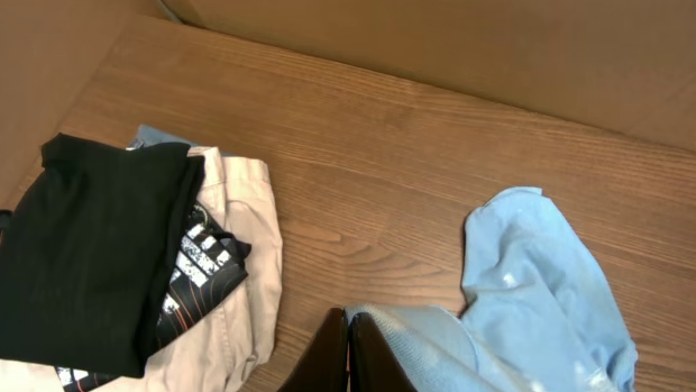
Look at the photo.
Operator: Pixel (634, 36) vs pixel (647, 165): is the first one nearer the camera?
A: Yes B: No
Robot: A
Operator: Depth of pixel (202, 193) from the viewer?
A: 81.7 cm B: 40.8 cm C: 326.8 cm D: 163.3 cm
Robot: B
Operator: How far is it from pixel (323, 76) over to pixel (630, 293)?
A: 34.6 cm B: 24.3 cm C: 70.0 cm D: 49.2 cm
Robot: D
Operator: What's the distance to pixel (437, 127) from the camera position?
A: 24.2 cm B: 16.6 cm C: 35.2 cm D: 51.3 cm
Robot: D
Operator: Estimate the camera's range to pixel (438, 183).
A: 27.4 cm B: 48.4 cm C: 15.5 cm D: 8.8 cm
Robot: B
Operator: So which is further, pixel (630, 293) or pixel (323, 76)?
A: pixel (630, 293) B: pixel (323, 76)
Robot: B
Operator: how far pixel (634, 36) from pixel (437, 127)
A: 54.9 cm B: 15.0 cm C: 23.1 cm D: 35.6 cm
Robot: C
